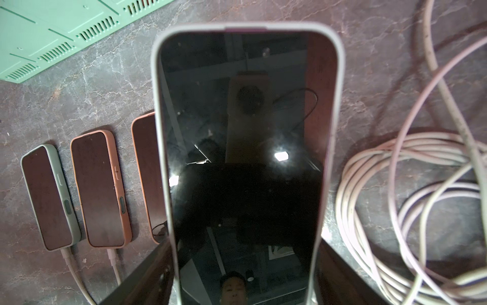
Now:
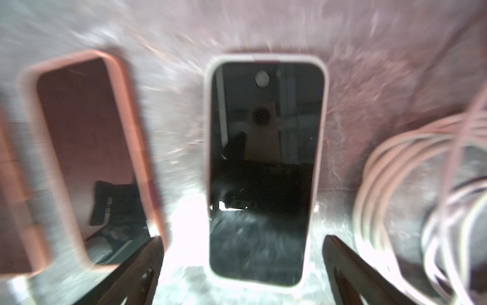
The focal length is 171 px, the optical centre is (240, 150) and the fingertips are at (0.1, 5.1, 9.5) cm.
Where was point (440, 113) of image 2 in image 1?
[392, 135]
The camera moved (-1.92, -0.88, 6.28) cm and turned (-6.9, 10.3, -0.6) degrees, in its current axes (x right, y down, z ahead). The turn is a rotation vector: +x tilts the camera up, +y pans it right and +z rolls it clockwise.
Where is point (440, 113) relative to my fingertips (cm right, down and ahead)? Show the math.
Same point in image 1: (392, 135)
Lens distortion: small
Without the rotation = (392, 135) rotated by (6.9, -10.3, 0.6) degrees = (346, 118)
Disparity in x = 346 − 440 = -94 px
Pixels from centre = 346 − 240 = 106 px
Depth = (focal length × move right − pixels from centre × move ahead) / disparity = (171 × (-1.92) − 106 × 6.28) / (-94) = (-328.32 − 665.68) / (-94) = -994 / (-94) = 10.6 cm
Right of the camera ≈ 12.5 cm
Down from the camera ≈ -2.1 cm
Offset = (right, down, depth) − fingertips = (12.5, -2.1, 10.6) − (0.1, 5.1, 9.5) = (12.4, -7.2, 1.1) cm
Between the fingers? no
